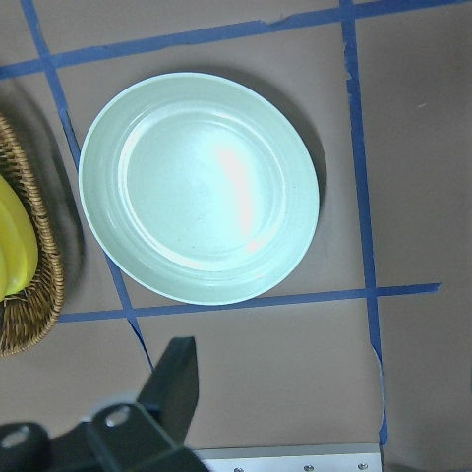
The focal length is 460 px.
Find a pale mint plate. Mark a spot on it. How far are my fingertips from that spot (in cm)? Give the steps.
Where the fingertips would meet: at (333, 346), depth ≈ 15.9 cm
Pale mint plate: at (200, 196), depth ≈ 39.2 cm
Ahead = object depth - fingertip depth = 39.2 - 15.9 = 23.3 cm
Right of the fingertips ≈ -9.7 cm
Down from the fingertips ≈ -7.2 cm
Distance = sqrt(ahead^2 + right^2 + down^2) = sqrt(23.3^2 + (-9.7)^2 + (-7.2)^2) = 26.2 cm
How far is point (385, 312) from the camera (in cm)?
43.3
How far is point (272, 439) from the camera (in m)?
0.511
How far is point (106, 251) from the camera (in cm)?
39.6
